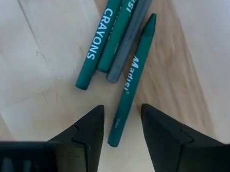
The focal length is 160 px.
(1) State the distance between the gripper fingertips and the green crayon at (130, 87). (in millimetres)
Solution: 19 mm
